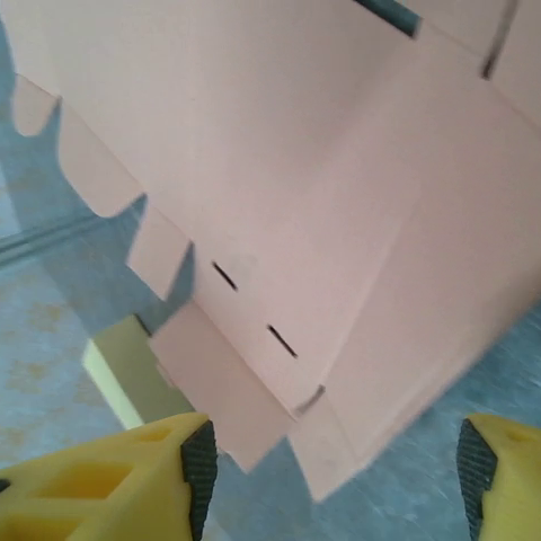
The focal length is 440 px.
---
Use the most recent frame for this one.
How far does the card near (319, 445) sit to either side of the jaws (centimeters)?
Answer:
left by 0.8 centimeters
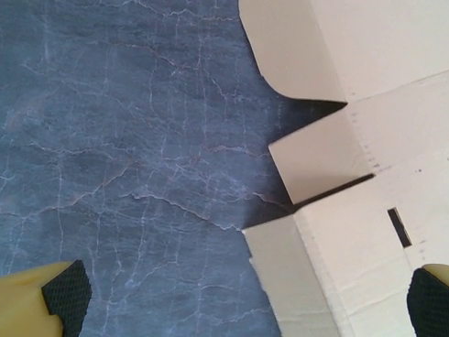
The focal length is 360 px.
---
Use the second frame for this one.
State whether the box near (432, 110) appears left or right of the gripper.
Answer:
right
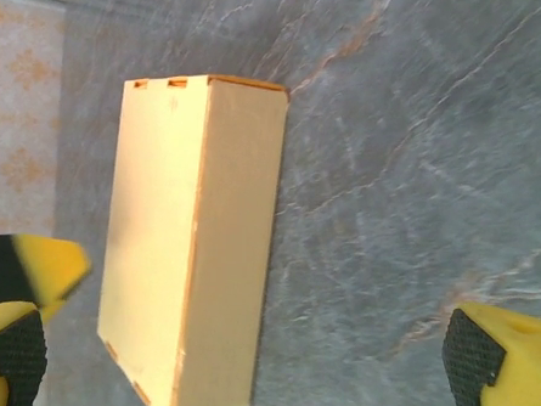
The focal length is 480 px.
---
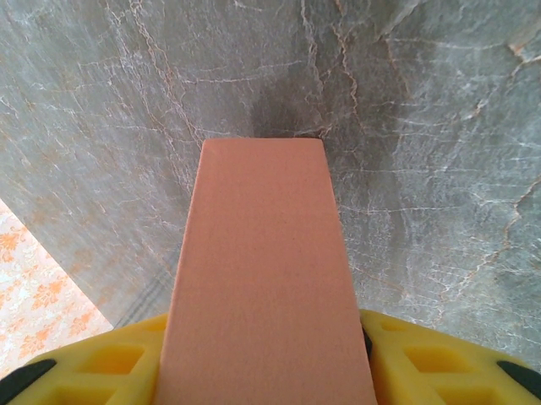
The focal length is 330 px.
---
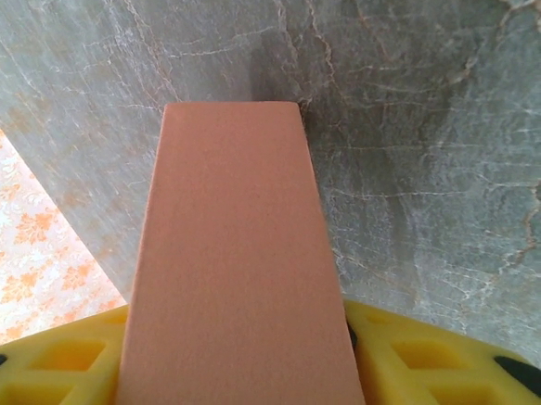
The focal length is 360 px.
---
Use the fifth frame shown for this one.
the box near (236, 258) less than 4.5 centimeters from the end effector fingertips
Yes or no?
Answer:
yes
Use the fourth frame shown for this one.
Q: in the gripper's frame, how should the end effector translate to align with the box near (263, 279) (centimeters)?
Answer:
left by 0.3 centimeters and up by 2.4 centimeters
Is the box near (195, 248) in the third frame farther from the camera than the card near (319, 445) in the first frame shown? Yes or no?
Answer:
no
